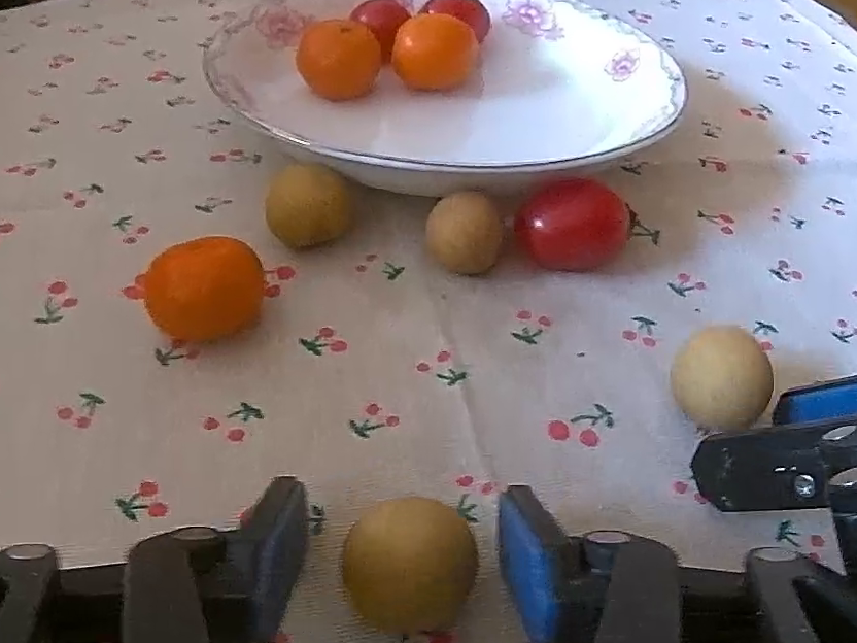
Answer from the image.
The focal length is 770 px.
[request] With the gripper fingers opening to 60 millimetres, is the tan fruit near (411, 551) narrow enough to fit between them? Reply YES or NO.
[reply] YES
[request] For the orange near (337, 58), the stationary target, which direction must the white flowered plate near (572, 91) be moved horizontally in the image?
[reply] left
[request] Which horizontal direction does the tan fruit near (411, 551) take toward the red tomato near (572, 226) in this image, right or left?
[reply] right
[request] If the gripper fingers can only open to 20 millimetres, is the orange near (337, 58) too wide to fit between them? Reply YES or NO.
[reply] YES
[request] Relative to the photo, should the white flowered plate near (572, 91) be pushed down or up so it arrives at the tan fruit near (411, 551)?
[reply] down
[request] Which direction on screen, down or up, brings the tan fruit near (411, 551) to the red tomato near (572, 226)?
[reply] up
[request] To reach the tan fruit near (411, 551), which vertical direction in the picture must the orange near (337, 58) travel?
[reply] down
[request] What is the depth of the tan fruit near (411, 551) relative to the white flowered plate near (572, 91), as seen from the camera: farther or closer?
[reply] closer
